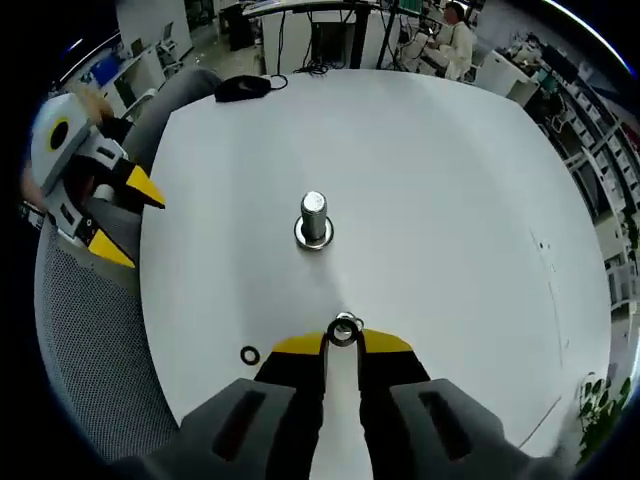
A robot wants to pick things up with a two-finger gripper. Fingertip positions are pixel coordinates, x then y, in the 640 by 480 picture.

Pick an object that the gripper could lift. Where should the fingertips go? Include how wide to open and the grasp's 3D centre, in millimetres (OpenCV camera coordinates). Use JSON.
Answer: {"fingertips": [[290, 224], [338, 221]], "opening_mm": 41, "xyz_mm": [-16, -13, 176]}

